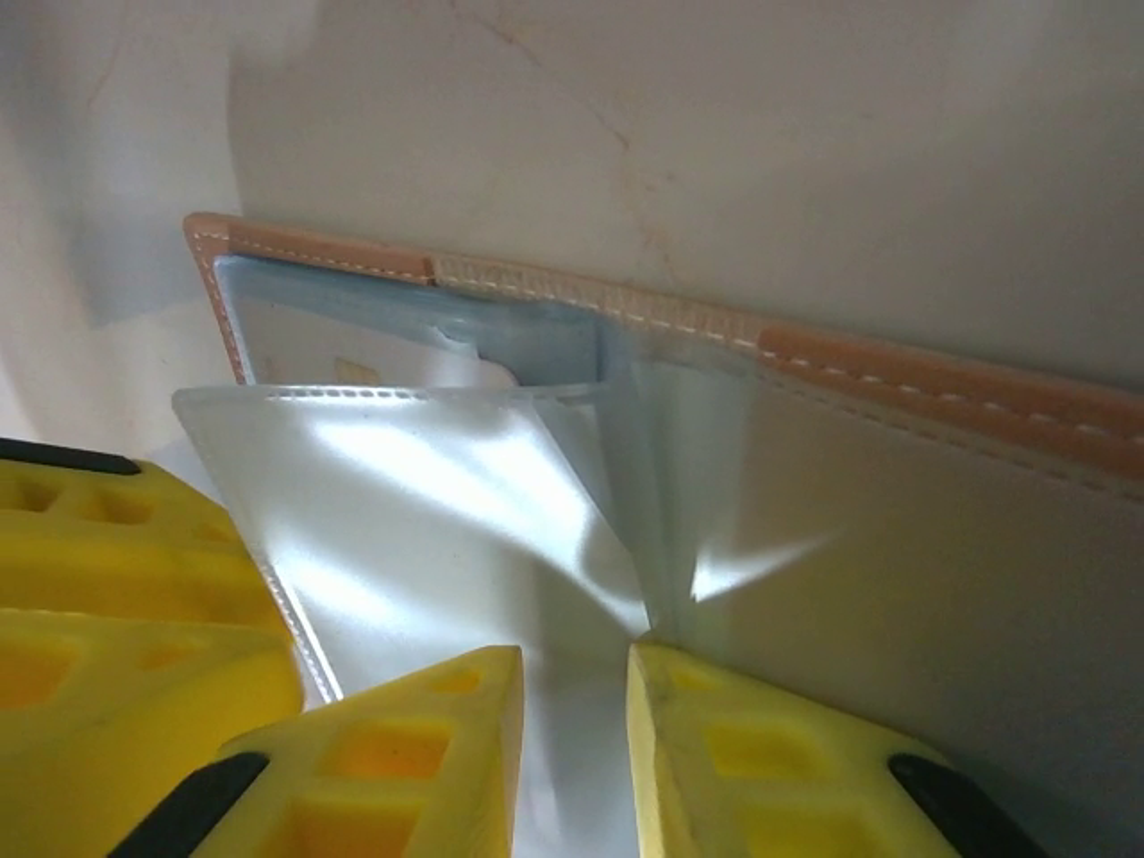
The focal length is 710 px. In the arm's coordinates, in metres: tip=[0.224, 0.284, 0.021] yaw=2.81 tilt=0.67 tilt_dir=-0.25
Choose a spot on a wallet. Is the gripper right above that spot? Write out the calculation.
Wallet: pixel (462, 454)
Going straight down, the gripper lands at: (584, 674)
Offset right in the picture: about -0.018 m
Offset up in the picture: about 0.029 m
Picture right, in the arm's axes = (cos(yaw), sin(yaw)) = (cos(2.81), sin(2.81)) = (-0.946, 0.326)
Picture up, in the arm's axes = (-sin(yaw), cos(yaw)) = (-0.326, -0.946)
Move = offset right * picture right + offset up * picture up = -0.018 * (-0.946, 0.326) + 0.029 * (-0.326, -0.946) = (0.008, -0.033) m
Target = tip + move = (0.224, 0.284) + (0.008, -0.033) = (0.232, 0.251) m
Distance to move = sqrt(0.008^2 + (-0.033)^2) = 0.034 m
Lined up (within 0.02 m)? 0.034 >= 0.02, so no
